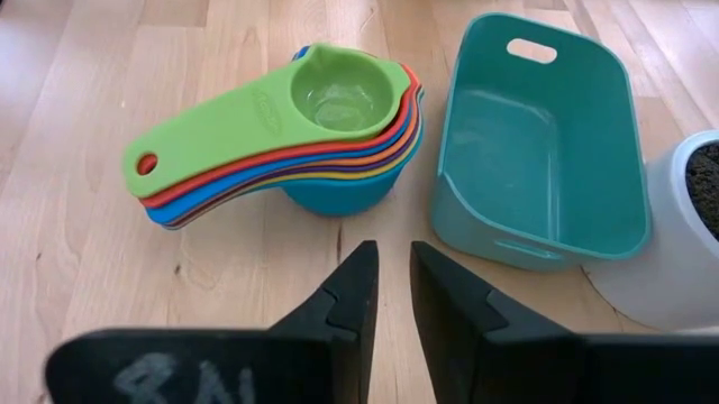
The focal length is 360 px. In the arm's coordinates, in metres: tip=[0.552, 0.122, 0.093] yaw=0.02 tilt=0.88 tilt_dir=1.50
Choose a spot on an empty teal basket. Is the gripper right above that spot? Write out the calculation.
Empty teal basket: at (540, 146)
Spot straight below the gripper: (358, 323)
Offset right in the image ≈ 0.133 m
Offset up in the image ≈ 0.126 m
Image right, in the arm's axes = (cos(yaw), sin(yaw)) = (cos(0.02), sin(0.02)) = (1.000, 0.020)
Image up, in the arm's axes = (-sin(yaw), cos(yaw)) = (-0.020, 1.000)
Move = offset right · image right + offset up · image up = 0.133 · (1.000, 0.020) + 0.126 · (-0.020, 1.000) = (0.130, 0.129) m
Goal = tip + move = (0.552, 0.122) + (0.130, 0.129) = (0.682, 0.251) m
Length of the move = √(0.130² + 0.129²) = 0.183 m
Lined up (within 0.02 m)? 0.183 ≥ 0.02, so no
